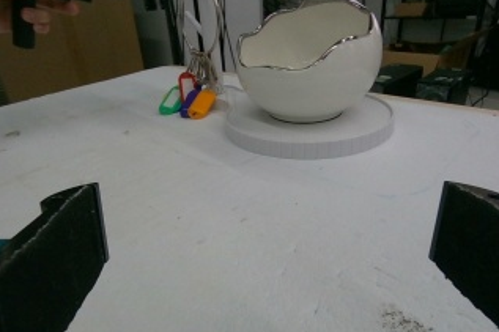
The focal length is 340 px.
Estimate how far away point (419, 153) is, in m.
0.276
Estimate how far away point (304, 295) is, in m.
0.164
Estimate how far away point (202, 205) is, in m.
0.241
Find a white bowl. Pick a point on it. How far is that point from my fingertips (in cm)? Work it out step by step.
Where the fingertips would meet: pixel (258, 202), depth ≈ 11.2 cm
White bowl: pixel (334, 29), depth ≈ 33.5 cm
Forward = object depth - fingertip depth = 33.5 - 11.2 = 22.3 cm
Right of the fingertips ≈ 9.3 cm
Down from the fingertips ≈ -15.7 cm
Total distance = sqrt(forward^2 + right^2 + down^2) = sqrt(22.3^2 + 9.3^2 + (-15.7)^2) = 28.8 cm
